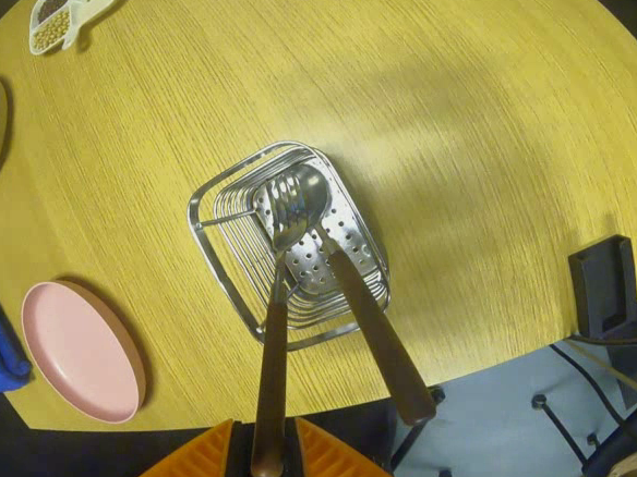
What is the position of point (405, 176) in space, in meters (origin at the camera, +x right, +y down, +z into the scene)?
(0.062, -0.051, 0.243)

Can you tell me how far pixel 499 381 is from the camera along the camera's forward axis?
3.295 ft

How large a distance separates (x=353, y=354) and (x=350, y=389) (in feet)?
0.137

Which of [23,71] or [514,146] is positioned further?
[23,71]

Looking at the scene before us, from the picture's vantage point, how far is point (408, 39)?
0.219 meters

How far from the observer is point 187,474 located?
7.9 centimetres

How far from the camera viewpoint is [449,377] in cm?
26.0

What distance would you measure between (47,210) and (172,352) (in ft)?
0.791

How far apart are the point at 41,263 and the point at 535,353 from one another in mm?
1325

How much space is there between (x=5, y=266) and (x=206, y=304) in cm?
34.4

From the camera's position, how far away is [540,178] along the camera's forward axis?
0.723 feet

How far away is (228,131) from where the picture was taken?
0.865 feet

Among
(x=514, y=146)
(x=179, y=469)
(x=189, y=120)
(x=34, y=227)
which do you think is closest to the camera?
(x=179, y=469)

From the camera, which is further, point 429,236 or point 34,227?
point 34,227

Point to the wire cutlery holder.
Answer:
[224, 249]

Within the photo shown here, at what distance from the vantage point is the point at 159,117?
271 millimetres

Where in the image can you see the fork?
[273,358]

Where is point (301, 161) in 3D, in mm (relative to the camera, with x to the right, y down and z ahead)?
(-11, -63, 245)

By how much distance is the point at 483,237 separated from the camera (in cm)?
23.9

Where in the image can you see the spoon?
[360, 304]

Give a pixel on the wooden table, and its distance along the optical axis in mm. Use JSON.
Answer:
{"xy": [453, 97], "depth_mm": 223}

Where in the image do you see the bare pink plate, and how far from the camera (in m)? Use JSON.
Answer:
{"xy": [82, 350], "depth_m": 0.336}
